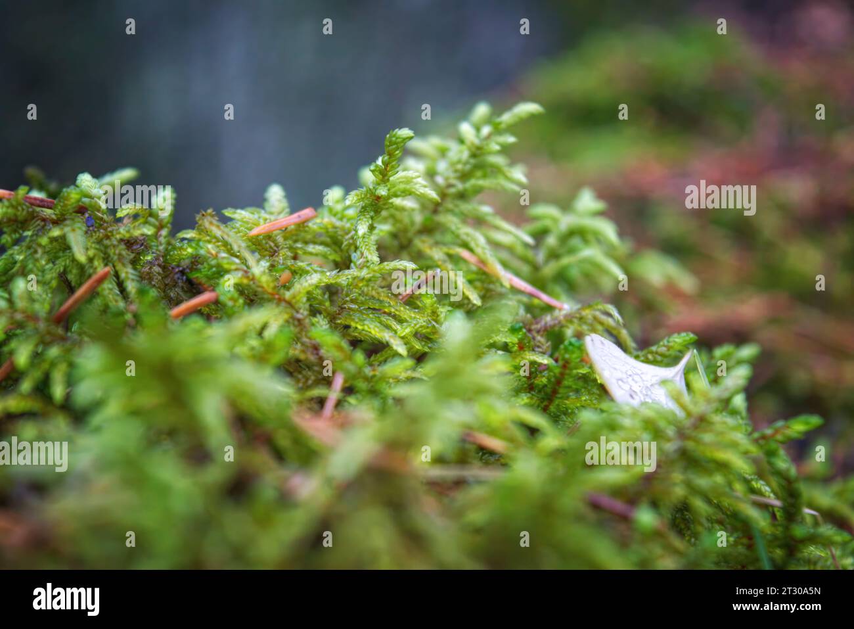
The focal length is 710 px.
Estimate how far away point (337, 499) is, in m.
0.064
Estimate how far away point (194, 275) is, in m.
0.089
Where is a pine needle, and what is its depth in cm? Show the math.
Position in the image: (284, 222)
Opposite edges: (246, 234), (316, 212)
Apparent size = sqrt((316 - 246)^2 + (234 - 212)^2) = 73 px
Physical size: about 1.0 cm
Distance from the camera = focal length * physical size / apparent size = 710 * 1.0 / 73 = 9.7 cm
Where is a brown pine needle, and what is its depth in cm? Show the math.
Position in the image: (514, 281)
Opposite edges: (457, 251), (566, 309)
Apparent size = sqrt((566 - 457)^2 + (309 - 251)^2) = 123 px
Physical size: about 1.8 cm
Distance from the camera = focal length * physical size / apparent size = 710 * 1.8 / 123 = 10.4 cm
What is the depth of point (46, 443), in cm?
6.7
